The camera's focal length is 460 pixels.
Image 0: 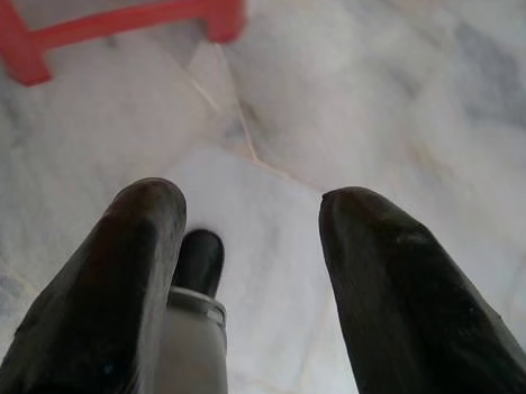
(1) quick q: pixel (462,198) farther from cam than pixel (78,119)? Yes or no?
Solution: yes
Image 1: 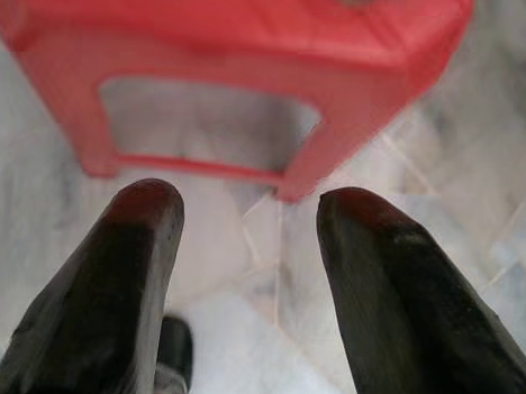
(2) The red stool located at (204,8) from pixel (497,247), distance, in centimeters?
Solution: I'd say 65.6 centimeters.
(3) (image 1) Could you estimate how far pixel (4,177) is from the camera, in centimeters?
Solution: Somewhere near 60.8 centimeters.
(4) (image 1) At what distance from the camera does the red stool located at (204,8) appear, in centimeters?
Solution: It's roughly 22.1 centimeters from the lens.
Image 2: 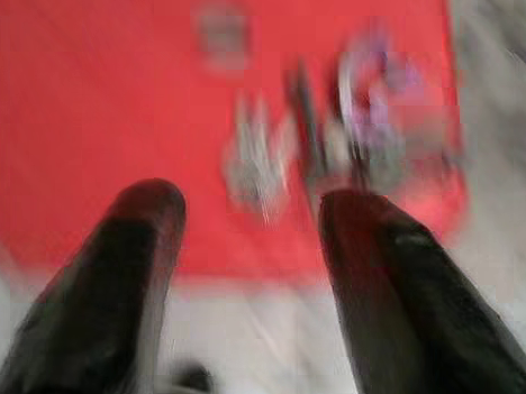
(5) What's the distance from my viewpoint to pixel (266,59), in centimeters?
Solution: That's 25.1 centimeters.
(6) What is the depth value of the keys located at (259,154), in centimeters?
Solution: Approximately 24.2 centimeters.
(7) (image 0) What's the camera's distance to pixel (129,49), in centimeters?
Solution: The depth is 62.3 centimeters.
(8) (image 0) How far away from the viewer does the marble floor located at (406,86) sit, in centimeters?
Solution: The camera is 69.6 centimeters from the marble floor located at (406,86).
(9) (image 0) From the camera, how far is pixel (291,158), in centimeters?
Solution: Depth: 66.8 centimeters.
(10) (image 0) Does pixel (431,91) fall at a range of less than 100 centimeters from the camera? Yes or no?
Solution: yes
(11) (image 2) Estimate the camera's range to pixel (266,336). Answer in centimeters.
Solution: About 66.8 centimeters.
